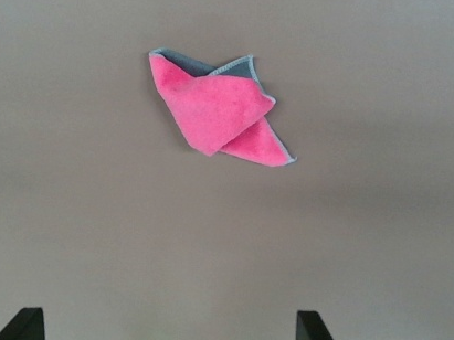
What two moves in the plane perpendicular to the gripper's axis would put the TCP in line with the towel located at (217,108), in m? 0.032 metres right and 0.086 metres up
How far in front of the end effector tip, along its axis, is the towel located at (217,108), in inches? ~14.6 inches
